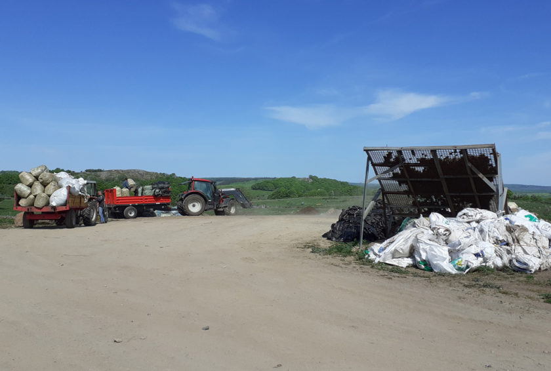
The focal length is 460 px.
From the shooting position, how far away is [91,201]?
18594mm

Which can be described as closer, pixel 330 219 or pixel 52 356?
pixel 52 356

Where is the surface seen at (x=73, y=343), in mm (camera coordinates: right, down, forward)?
(-1999, 1559, 4555)

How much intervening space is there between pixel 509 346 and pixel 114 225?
1545 centimetres

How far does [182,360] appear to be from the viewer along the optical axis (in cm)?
412

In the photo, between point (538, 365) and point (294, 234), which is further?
point (294, 234)

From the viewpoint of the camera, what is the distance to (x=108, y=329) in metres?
4.96

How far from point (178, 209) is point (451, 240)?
16.2m

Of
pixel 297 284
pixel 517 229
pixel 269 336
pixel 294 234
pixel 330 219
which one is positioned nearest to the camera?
pixel 269 336

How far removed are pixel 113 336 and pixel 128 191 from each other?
19.2 m

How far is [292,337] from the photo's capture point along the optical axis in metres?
4.71

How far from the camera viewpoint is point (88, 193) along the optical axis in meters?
19.6

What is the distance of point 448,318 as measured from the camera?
215 inches

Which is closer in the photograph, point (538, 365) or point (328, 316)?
point (538, 365)

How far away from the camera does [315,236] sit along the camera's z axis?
535 inches

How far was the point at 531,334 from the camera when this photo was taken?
190 inches

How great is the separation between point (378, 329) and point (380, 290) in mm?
1952

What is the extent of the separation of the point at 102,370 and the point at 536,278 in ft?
22.5

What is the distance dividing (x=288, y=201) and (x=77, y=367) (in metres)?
28.0

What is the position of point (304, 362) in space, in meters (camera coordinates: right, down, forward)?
(0.25, 1.57, 4.10)

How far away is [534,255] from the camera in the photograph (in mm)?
8297

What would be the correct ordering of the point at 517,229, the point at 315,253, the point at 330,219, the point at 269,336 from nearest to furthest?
1. the point at 269,336
2. the point at 517,229
3. the point at 315,253
4. the point at 330,219

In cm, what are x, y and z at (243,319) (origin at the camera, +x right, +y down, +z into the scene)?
(-37, 154, 530)
